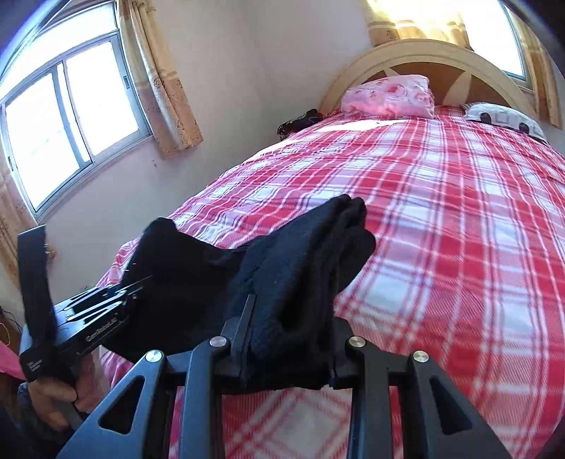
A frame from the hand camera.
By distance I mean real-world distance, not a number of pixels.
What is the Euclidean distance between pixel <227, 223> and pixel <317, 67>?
174.0 centimetres
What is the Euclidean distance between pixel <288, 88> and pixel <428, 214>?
192.1 centimetres
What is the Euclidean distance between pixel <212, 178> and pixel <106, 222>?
84.8 centimetres
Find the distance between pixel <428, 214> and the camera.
28.1 centimetres
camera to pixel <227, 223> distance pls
42.6 centimetres
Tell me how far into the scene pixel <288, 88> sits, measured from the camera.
161.8 centimetres
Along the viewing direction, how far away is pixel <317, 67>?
135.0 centimetres
